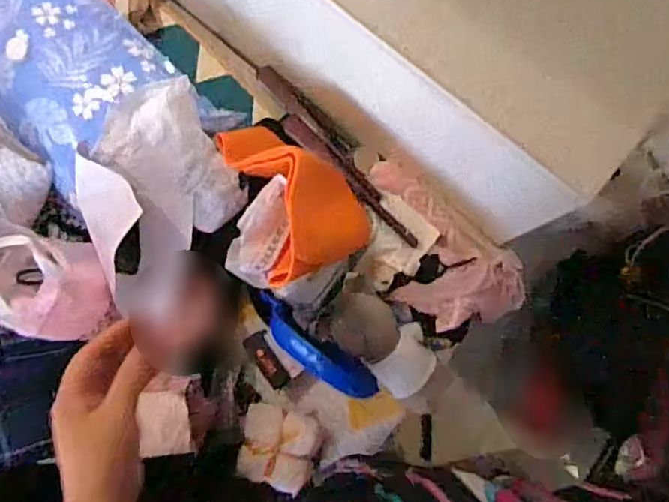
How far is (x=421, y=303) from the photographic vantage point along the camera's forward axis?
100.7 cm

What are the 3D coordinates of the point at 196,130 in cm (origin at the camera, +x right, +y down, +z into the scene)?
(-22.1, -19.2, 94.3)

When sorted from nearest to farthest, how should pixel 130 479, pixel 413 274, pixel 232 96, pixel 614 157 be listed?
pixel 130 479
pixel 614 157
pixel 413 274
pixel 232 96

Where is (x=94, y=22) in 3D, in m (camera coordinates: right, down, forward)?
(-0.411, -0.392, 1.013)

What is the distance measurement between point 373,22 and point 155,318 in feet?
1.935

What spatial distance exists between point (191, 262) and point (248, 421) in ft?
1.007

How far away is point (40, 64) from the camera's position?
0.975 metres

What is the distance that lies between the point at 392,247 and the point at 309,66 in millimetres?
356

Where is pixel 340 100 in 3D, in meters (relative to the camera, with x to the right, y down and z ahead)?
(0.010, -0.271, 1.060)

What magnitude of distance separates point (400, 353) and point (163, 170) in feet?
1.640

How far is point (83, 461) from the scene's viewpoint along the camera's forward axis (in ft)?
1.478

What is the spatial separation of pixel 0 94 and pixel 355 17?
65.8 centimetres

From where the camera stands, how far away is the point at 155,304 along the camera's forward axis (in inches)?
38.52

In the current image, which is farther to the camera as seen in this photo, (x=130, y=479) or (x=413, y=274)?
(x=413, y=274)

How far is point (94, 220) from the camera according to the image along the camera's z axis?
2.924ft

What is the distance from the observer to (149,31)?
3.732 feet

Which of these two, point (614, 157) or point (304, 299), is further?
point (304, 299)

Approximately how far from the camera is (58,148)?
986mm

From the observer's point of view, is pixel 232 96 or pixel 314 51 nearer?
pixel 314 51

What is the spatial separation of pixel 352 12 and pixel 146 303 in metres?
0.578

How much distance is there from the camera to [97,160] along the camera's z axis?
36.01 inches

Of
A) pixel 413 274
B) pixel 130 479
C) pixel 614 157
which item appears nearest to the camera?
pixel 130 479

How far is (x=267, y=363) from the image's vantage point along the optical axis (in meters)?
1.039
